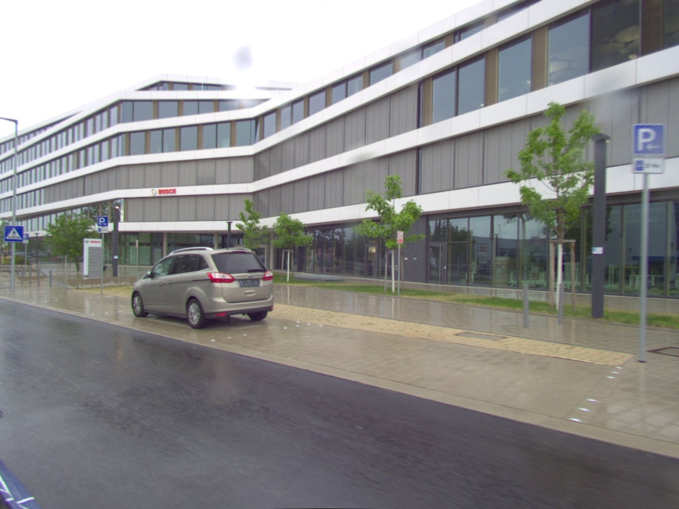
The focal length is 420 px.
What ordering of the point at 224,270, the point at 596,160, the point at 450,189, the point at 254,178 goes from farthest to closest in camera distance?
the point at 254,178 → the point at 450,189 → the point at 596,160 → the point at 224,270

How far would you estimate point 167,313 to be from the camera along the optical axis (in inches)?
373

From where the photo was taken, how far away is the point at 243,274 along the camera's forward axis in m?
8.70

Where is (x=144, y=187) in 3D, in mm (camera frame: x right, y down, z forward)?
(-25036, -8318, 53618)

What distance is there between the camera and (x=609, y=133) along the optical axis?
615cm

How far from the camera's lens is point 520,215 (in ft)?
74.4

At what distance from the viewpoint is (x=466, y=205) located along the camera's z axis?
950 inches

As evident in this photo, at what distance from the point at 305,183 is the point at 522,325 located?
31749mm

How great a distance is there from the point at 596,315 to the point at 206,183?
46768mm

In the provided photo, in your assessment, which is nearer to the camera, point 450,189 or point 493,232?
point 493,232

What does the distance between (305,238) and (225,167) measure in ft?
89.5

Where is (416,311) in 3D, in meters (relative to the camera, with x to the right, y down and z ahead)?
(2.08, 1.50, 11.54)

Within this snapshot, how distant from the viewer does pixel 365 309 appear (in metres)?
12.0

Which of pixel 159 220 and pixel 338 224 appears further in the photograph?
pixel 159 220

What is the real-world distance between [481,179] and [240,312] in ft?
61.9

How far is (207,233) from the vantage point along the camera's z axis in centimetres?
5509

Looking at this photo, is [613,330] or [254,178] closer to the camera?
[613,330]

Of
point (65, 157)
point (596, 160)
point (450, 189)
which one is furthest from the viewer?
point (65, 157)

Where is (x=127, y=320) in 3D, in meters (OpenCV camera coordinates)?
(-5.03, 1.52, 9.89)

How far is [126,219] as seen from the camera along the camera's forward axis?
180ft

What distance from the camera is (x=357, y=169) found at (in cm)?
3293

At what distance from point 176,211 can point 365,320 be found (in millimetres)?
47632

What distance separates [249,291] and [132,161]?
53070 mm
